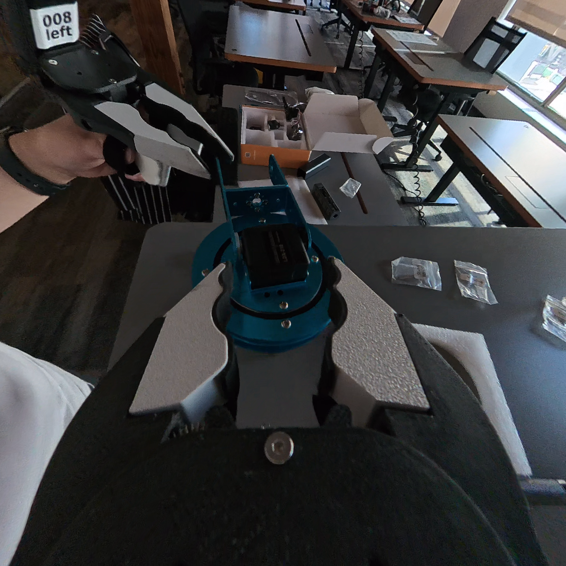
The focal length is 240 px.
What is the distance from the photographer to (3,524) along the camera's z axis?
0.652ft

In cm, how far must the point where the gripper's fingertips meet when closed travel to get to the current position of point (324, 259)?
5.6

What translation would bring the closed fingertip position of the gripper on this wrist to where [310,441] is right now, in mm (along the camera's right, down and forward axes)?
(8, 47, -102)

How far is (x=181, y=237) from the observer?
285 millimetres

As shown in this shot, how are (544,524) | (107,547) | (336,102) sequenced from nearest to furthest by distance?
1. (107,547)
2. (544,524)
3. (336,102)

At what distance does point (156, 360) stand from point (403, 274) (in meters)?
0.289

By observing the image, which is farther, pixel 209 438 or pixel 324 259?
pixel 324 259

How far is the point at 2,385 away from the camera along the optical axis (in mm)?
240

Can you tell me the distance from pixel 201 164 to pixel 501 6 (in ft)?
17.152

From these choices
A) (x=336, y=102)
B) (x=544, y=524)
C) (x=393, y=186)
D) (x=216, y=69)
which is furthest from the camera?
(x=393, y=186)

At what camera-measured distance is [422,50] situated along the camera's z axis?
2110mm

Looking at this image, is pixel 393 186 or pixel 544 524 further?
pixel 393 186

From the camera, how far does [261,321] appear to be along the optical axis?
0.530 ft

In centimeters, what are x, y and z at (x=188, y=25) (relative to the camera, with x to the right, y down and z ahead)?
(-66.3, -180.7, 166.6)

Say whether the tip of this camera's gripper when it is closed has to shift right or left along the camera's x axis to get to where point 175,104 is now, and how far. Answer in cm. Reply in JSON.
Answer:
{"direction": "left", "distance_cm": 10.0}

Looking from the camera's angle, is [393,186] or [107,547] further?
[393,186]

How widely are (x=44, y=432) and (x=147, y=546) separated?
13.67 inches

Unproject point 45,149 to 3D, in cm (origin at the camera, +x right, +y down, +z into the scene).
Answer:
(-23.8, -13.4, 23.8)

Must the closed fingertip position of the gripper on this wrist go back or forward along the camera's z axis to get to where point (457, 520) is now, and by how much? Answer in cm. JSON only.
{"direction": "back", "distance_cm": 11.2}

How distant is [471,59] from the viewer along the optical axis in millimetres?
2140

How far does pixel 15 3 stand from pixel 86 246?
173.6cm

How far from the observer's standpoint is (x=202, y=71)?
6.263 feet

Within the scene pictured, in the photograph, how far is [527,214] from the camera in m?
1.132

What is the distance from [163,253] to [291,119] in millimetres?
1148

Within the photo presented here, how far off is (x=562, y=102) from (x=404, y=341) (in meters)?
4.619

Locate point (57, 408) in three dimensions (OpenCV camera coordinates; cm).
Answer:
(-27.7, 15.4, 29.2)

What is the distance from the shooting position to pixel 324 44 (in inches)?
73.36
